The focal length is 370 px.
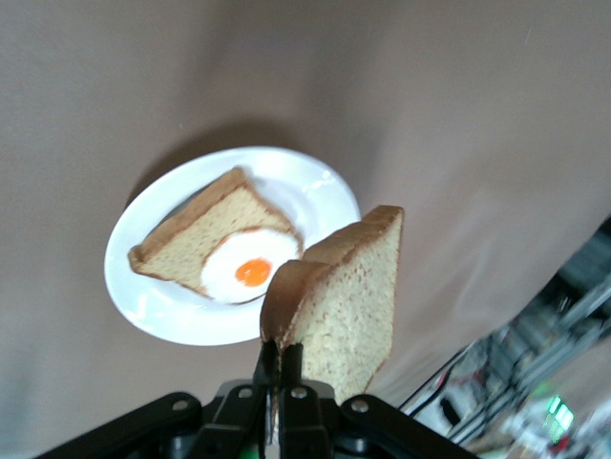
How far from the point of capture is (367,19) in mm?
271

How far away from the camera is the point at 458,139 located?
0.374 metres

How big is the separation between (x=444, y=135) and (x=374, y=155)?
0.077m

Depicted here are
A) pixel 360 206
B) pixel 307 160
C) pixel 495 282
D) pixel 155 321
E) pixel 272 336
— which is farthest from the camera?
pixel 495 282

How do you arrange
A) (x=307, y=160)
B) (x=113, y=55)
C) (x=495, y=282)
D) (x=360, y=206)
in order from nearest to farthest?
(x=113, y=55) → (x=307, y=160) → (x=360, y=206) → (x=495, y=282)

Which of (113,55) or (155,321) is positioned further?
(155,321)

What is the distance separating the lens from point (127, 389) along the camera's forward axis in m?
0.429

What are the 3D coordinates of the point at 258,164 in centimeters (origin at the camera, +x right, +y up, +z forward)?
(-3.9, 5.2, 28.8)

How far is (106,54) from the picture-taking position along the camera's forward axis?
228 mm

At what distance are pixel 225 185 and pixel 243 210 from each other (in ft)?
0.100

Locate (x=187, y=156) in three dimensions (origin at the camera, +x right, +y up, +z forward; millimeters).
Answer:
(-94, 58, 288)

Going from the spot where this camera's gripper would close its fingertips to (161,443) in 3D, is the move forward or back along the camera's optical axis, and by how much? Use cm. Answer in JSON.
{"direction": "back", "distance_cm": 6.5}

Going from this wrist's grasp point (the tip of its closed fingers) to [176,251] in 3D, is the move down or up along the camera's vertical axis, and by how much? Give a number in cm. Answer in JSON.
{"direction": "up", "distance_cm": 4.4}

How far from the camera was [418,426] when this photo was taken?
0.101 m

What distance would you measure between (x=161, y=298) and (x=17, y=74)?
7.79 inches

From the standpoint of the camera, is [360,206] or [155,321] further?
[360,206]

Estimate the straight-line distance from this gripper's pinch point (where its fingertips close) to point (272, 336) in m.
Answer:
0.018

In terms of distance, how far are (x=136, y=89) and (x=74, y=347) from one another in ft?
0.872

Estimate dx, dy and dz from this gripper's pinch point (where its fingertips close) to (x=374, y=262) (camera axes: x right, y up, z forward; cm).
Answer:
(5.0, 4.1, 5.5)

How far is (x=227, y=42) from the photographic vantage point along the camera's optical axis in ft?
0.814

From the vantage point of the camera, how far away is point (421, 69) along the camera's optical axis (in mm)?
312

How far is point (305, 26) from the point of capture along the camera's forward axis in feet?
0.851

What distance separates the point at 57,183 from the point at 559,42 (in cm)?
44.9

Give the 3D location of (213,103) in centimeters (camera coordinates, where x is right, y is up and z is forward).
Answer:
(-6.9, 9.3, 27.0)

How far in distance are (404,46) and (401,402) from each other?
27.13 inches

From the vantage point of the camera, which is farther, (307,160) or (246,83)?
(307,160)

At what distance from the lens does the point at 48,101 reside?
0.232m
